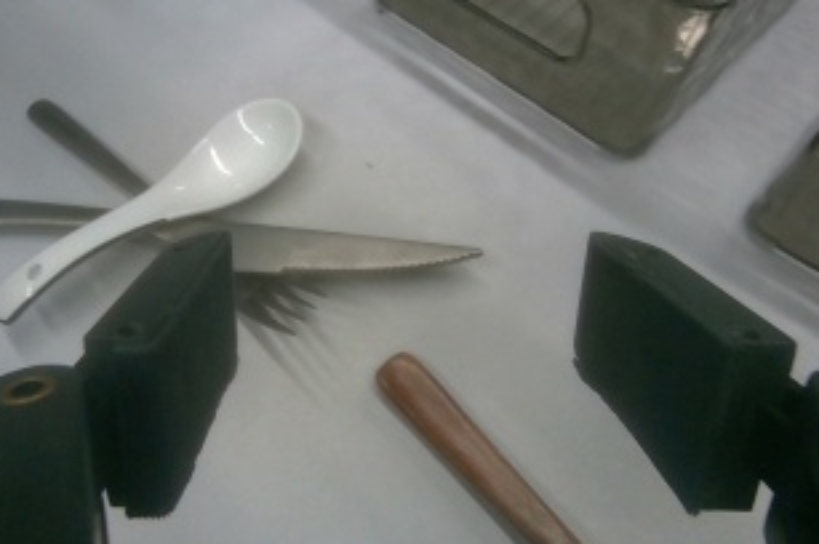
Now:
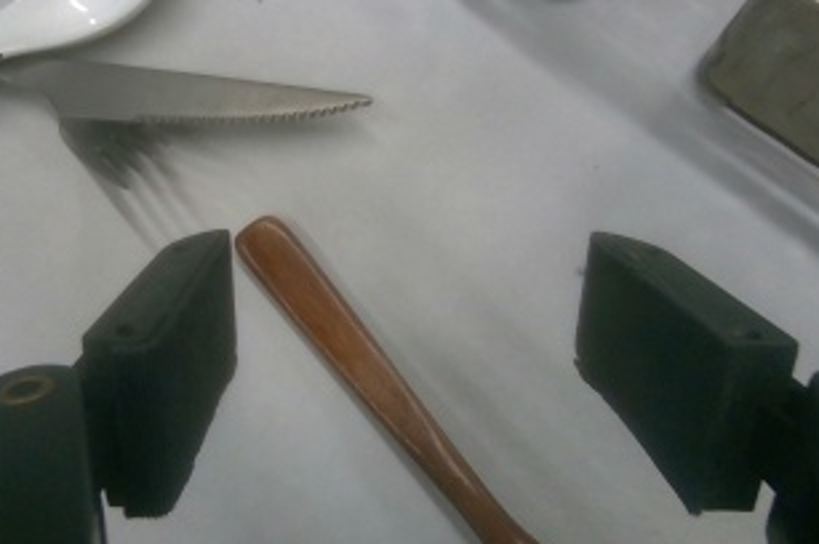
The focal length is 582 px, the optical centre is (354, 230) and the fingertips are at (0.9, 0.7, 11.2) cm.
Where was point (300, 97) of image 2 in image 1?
[422, 250]
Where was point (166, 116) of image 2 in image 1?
[309, 268]
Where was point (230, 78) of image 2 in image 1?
[359, 235]
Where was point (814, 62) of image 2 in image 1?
out of view
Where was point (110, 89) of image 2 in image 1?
[257, 245]
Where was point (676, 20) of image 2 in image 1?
[721, 176]
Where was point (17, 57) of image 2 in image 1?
[178, 220]
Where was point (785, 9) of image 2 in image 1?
[816, 167]
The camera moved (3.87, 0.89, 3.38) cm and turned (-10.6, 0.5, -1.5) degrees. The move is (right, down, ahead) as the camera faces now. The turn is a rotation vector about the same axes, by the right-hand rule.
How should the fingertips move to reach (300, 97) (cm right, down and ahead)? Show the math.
In image 1: (422, 250)
Lens distortion: small
Without the rotation = (422, 250) rotated by (10.6, -0.5, 1.5) degrees = (418, 143)
Disparity in x = 418 - 300 = 118 px
Pixels from centre = 418 - 354 = 64 px
Depth = (focal length * move right - pixels from centre * move ahead) / disparity = (582 * 3.87 - 64 * 3.38) / 118 = (2252.34 - 216.32) / 118 = 2036.02 / 118 = 17.3 cm
Right of the camera = (x - centre x) * depth / focal length = (300 - 354) * 17.3 / 582 = -1.6 cm
Down from the camera = (y - centre y) * depth / focal length = (97 - 230) * 17.3 / 582 = -4.0 cm
From the fingertips = (right, down, depth) - fingertips = (-1.6, -4.0, 17.3) - (0.9, 0.7, 11.2) = (-2.5, -4.7, 6.1) cm
If I closed now, would that point be between the fingertips? no
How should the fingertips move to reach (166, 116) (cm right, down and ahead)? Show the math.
In image 1: (309, 268)
Lens distortion: small
Without the rotation = (309, 268) rotated by (10.6, -0.5, 1.5) degrees = (304, 159)
Disparity in x = 304 - 166 = 138 px
Pixels from centre = 304 - 354 = -50 px
Depth = (focal length * move right - pixels from centre * move ahead) / disparity = (582 * 3.87 - (-50) * 3.38) / 138 = (2252.34 - (-169)) / 138 = 2421.34 / 138 = 17.5 cm
Right of the camera = (x - centre x) * depth / focal length = (166 - 354) * 17.5 / 582 = -5.7 cm
Down from the camera = (y - centre y) * depth / focal length = (116 - 230) * 17.5 / 582 = -3.4 cm
From the fingertips = (right, down, depth) - fingertips = (-5.7, -3.4, 17.5) - (0.9, 0.7, 11.2) = (-6.6, -4.1, 6.3) cm
If I closed now, would that point be between the fingertips? no
